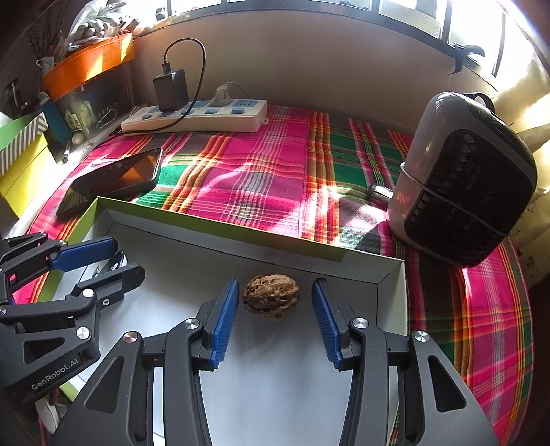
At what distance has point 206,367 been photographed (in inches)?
2.49

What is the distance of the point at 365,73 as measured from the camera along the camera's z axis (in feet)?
0.89

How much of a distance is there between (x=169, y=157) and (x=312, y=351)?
0.26 meters

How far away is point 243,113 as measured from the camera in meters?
0.25

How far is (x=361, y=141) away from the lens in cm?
27.1

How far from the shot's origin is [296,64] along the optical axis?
0.30 meters

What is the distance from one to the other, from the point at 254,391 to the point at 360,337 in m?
0.07

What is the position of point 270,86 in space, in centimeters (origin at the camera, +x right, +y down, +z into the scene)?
(-0.6, -27.8, 34.2)

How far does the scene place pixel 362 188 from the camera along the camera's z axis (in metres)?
0.20

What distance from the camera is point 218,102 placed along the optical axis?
0.885ft

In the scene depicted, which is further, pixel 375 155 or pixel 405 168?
pixel 375 155

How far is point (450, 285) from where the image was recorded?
0.14m

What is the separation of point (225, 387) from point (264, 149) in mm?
240

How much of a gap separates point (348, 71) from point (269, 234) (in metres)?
0.35

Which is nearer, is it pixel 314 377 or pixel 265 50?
pixel 314 377

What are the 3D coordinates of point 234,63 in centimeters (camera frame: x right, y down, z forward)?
(-7.6, -32.8, 31.6)

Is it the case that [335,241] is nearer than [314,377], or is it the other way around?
[314,377]
